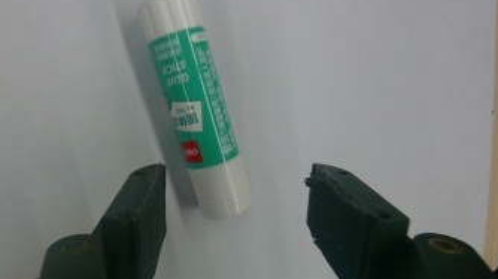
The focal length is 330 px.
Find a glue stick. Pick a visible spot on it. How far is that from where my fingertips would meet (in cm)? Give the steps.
Where the fingertips would meet: pixel (233, 188), depth ~ 11.2 cm
Glue stick: pixel (170, 14), depth ~ 12.3 cm
Ahead = object depth - fingertip depth = 12.3 - 11.2 = 1.1 cm
Right of the fingertips ~ -2.3 cm
Down from the fingertips ~ -6.5 cm
Distance = sqrt(ahead**2 + right**2 + down**2) = sqrt(1.1**2 + (-2.3)**2 + (-6.5)**2) = 7.0 cm
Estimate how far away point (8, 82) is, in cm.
12.4
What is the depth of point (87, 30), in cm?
13.3
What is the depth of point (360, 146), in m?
0.205
